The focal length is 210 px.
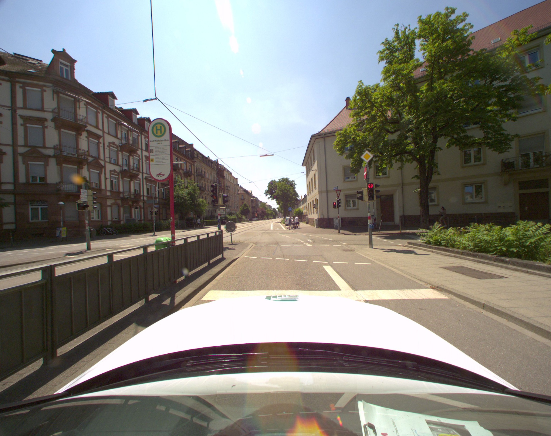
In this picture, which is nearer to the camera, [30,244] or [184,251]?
[184,251]

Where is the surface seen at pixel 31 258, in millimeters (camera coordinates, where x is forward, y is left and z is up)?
(9390, 11273, -1858)

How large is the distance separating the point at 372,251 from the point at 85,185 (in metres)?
28.5

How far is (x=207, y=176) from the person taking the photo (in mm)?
60408

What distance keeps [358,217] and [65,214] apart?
30.6 metres

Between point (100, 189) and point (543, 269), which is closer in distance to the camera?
point (543, 269)

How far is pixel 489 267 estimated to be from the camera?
5.36 metres

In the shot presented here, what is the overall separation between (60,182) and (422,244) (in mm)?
31317

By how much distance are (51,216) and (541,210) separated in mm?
41906

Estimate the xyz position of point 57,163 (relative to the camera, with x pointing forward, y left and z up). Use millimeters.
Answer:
(20844, 22452, 5336)

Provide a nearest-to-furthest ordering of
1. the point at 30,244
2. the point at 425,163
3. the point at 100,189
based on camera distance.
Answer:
the point at 425,163 → the point at 30,244 → the point at 100,189

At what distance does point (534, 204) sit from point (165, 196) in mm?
46309

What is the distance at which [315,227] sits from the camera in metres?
23.9

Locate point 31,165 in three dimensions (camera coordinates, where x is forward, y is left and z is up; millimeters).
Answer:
(20254, 24307, 4943)

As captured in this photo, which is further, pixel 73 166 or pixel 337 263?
pixel 73 166

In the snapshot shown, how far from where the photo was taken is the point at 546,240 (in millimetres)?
5700

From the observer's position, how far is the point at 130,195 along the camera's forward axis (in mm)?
29770

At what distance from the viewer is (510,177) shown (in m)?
15.5

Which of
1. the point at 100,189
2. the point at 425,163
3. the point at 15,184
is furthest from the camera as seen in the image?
the point at 100,189

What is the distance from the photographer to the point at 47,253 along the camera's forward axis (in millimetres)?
11127

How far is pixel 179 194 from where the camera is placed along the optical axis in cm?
3531

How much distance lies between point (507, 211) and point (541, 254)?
15.4m

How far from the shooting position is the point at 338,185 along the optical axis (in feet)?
73.7
